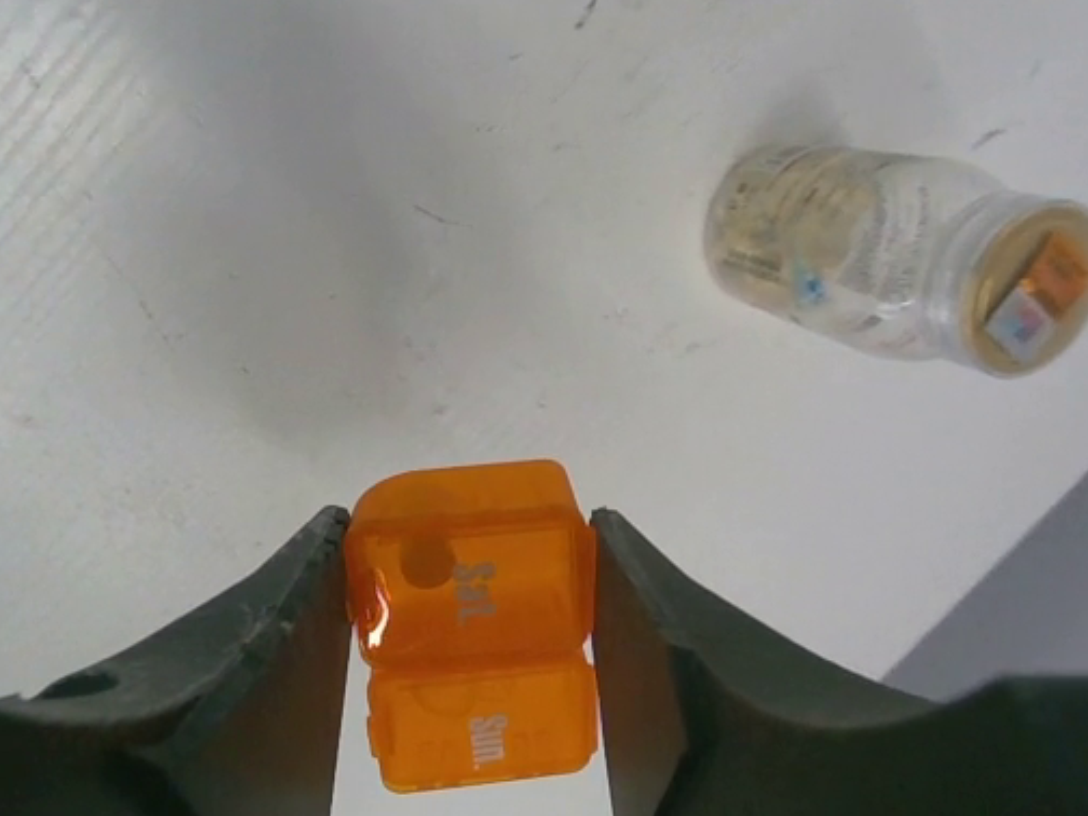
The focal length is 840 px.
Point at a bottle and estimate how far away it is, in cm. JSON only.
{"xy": [914, 257], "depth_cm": 19.0}
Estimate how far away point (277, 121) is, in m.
0.21
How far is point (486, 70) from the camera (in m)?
0.22
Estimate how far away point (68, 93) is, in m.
0.19
